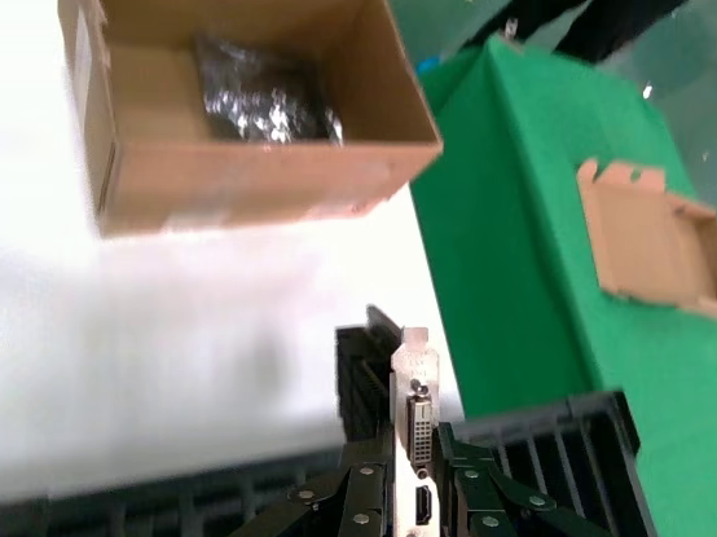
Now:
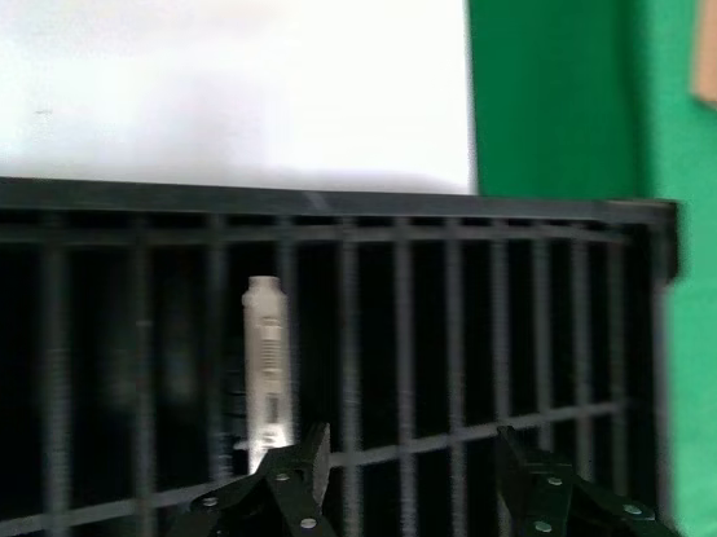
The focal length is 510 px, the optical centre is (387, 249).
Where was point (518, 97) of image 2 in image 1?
[464, 302]
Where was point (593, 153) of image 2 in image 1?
[537, 343]
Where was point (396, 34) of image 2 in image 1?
[382, 285]
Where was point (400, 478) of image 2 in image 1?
out of view
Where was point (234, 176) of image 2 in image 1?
[277, 423]
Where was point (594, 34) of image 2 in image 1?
[515, 251]
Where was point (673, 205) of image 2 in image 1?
[618, 393]
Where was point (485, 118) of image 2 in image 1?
hidden
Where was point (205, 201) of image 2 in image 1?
[298, 459]
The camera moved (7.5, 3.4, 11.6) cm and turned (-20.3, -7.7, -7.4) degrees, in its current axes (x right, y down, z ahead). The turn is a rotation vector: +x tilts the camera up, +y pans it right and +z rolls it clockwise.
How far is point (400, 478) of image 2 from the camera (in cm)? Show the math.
Same point in image 1: out of view, so can't triangulate
Depth: about 32.6 cm
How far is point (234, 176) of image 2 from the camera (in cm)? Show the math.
Same point in image 1: (277, 423)
Lens distortion: small
Corrected for the turn = (277, 423) rotated by (20.3, 7.7, 7.4) degrees = (343, 225)
Parallax in x = 343 - 234 = 109 px
Pixels from centre = 343 - 387 = -44 px
Depth = (focal length * move right - pixels from centre * move ahead) / parallax = (510 * 7.5 - (-44) * 11.6) / 109 = (3825 - (-510.4)) / 109 = 4335.4 / 109 = 39.8 cm
